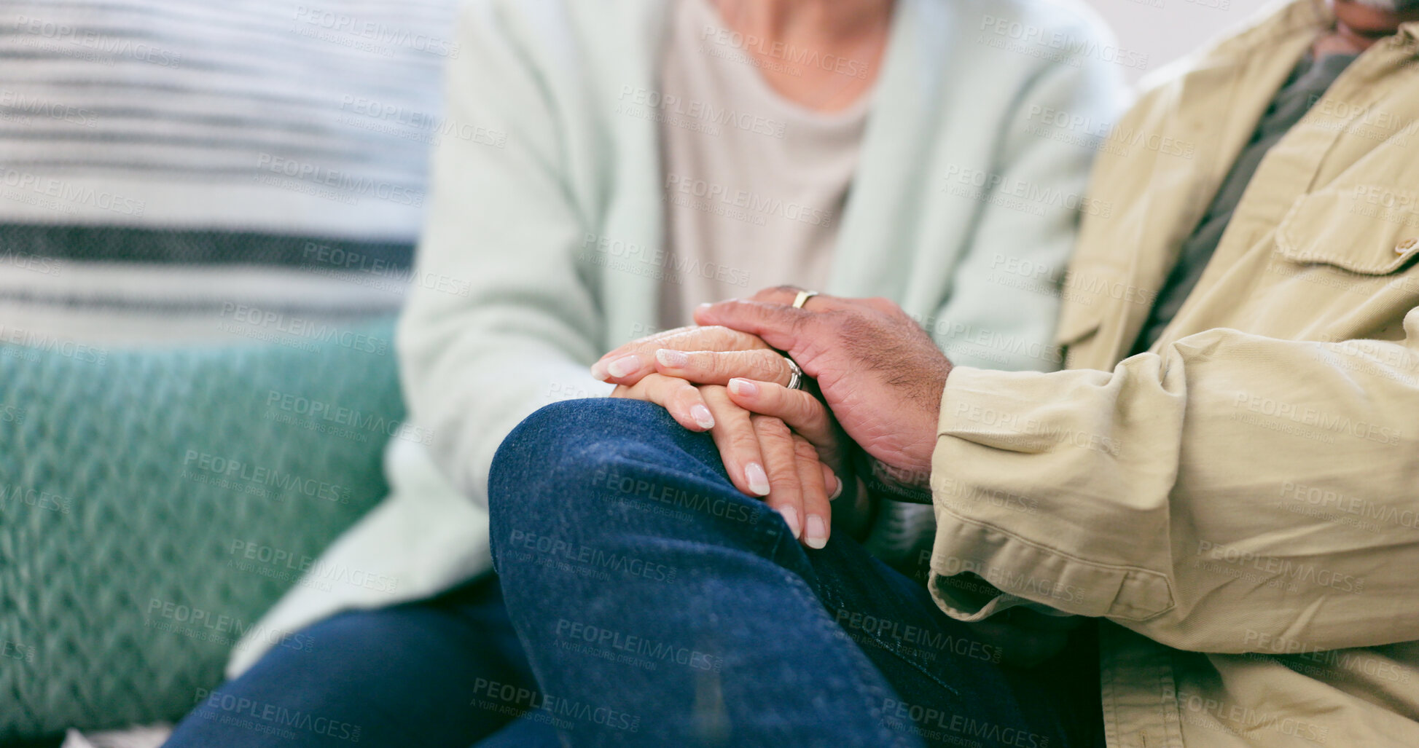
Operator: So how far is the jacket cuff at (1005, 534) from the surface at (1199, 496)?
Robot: ~92 mm
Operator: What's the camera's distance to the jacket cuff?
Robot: It's about 512 mm away.
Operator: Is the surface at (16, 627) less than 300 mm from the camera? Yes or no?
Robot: no
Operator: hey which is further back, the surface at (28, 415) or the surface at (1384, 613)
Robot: The surface at (28, 415) lies farther out.
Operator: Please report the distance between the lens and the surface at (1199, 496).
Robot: Close to 505 mm.
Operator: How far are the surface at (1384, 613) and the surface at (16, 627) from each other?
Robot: Just about 780 mm.
